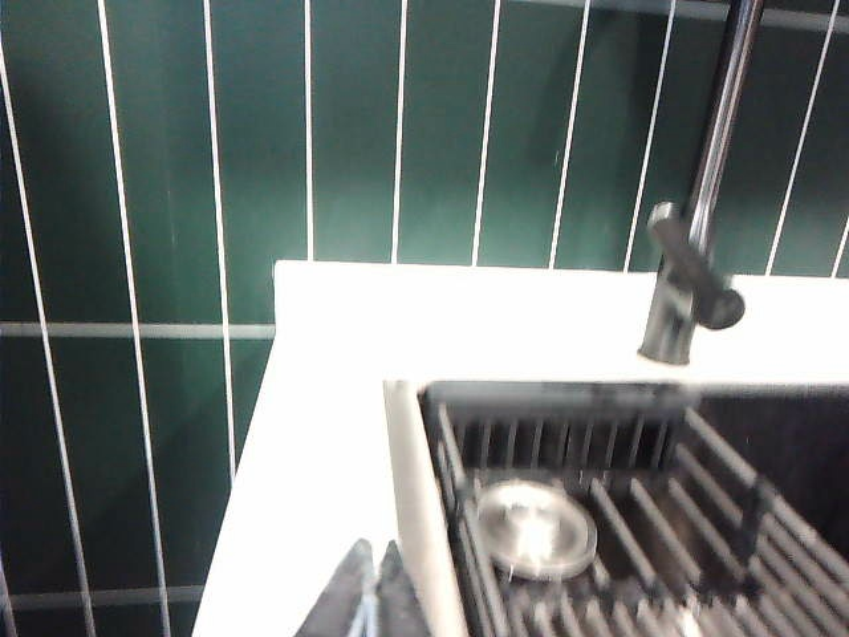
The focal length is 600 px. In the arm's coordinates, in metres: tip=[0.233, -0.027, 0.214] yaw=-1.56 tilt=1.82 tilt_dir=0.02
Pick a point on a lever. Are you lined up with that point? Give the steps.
Lever: pixel (718, 305)
Going straight down, the gripper lands: below the image
Offset right in the image ≈ 0.223 m
Offset up in the image ≈ 0.365 m
Image right, in the arm's axes = (cos(yaw), sin(yaw)) = (cos(-1.56), sin(-1.56)) = (0.011, -1.000)
Image up, in the arm's axes = (-sin(yaw), cos(yaw)) = (1.000, 0.011)
Move = offset right × image right + offset up × image up = 0.223 × (0.011, -1.000) + 0.365 × (1.000, 0.011) = (0.367, -0.219) m
Target = tip + move = (0.233, -0.027) + (0.367, -0.219) = (0.600, -0.246) m
Length of the move = √(0.367² + (-0.219)²) = 0.427 m
Lined up (within 0.02 m)? 0.427 ≥ 0.02, so no
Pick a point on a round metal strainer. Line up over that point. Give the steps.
Round metal strainer: pixel (540, 536)
Going straight down, the gripper lands: below the image
Offset right in the image ≈ 0.082 m
Offset up in the image ≈ 0.258 m
Image right, in the arm's axes = (cos(yaw), sin(yaw)) = (cos(-1.56), sin(-1.56)) = (0.011, -1.000)
Image up, in the arm's axes = (-sin(yaw), cos(yaw)) = (1.000, 0.011)
Move = offset right × image right + offset up × image up = 0.082 × (0.011, -1.000) + 0.258 × (1.000, 0.011) = (0.259, -0.079) m
Target = tip + move = (0.233, -0.027) + (0.259, -0.079) = (0.492, -0.106) m
Length of the move = √(0.259² + (-0.079)²) = 0.271 m
Already lined up (within 0.02 m)? 0.271 ≥ 0.02, so no
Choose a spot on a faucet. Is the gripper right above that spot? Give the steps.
Faucet: pixel (691, 297)
Going straight down, the gripper lands: below the image
Offset right in the image ≈ 0.204 m
Offset up in the image ≈ 0.369 m
Image right, in the arm's axes = (cos(yaw), sin(yaw)) = (cos(-1.56), sin(-1.56)) = (0.011, -1.000)
Image up, in the arm's axes = (-sin(yaw), cos(yaw)) = (1.000, 0.011)
Move = offset right × image right + offset up × image up = 0.204 × (0.011, -1.000) + 0.369 × (1.000, 0.011) = (0.371, -0.200) m
Target = tip + move = (0.233, -0.027) + (0.371, -0.200) = (0.604, -0.227) m
Length of the move = √(0.371² + (-0.200)²) = 0.421 m
Lined up (within 0.02 m)? 0.421 ≥ 0.02, so no
